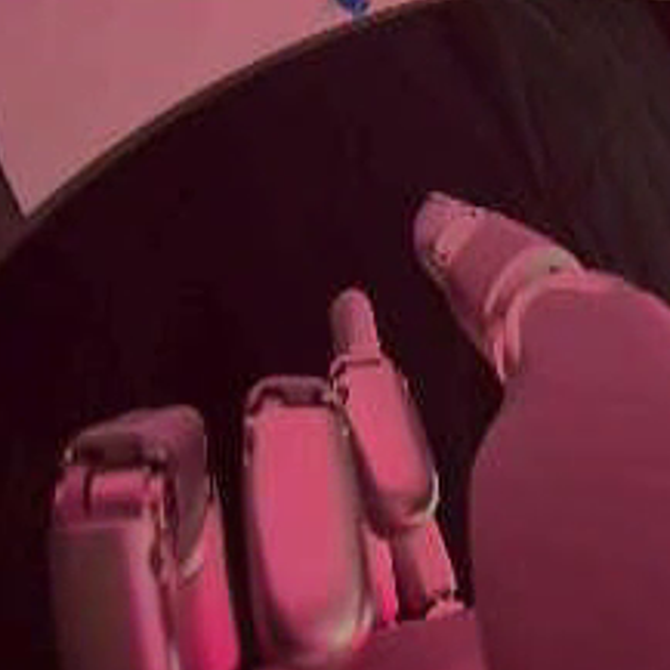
viewer distance to point x=230, y=29 = 0.231 m
distance from point x=230, y=29 to point x=155, y=112 = 0.059 m
extra depth of point x=254, y=44 over point x=202, y=32 = 0.047 m
